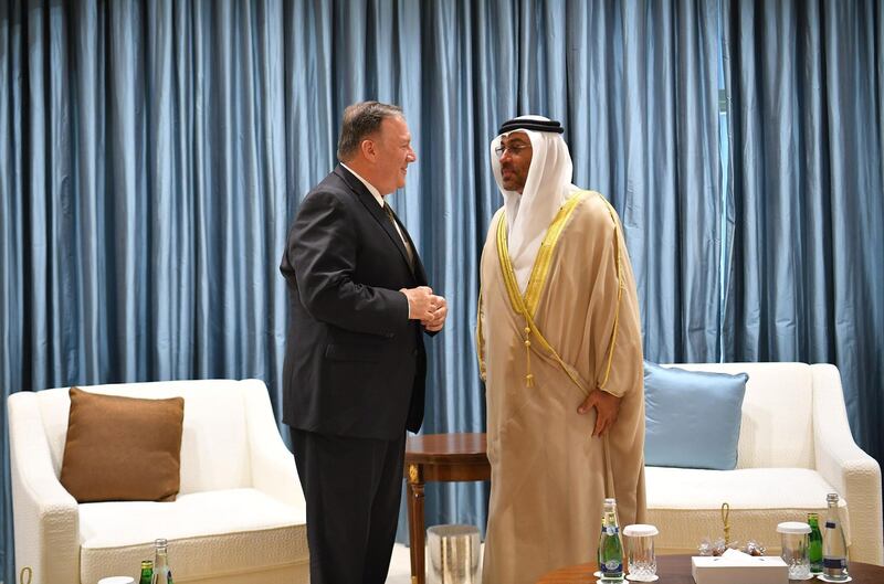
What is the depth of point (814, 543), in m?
2.422
